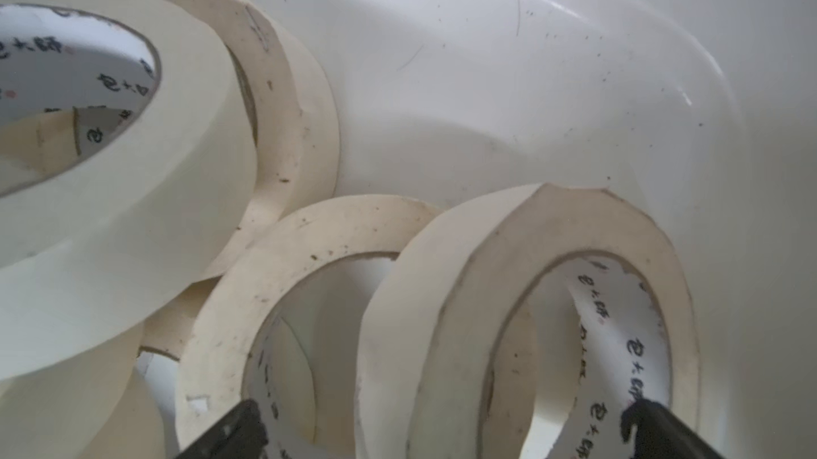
is the gripper right of the roll located at (39, 267)
Return JSON. -> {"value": true}
To aim straight at the roll located at (39, 267), how far up or down in the gripper's frame should the gripper travel (mm)? Roughly is fine. Return JSON. Count down as positive. -> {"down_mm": -43}
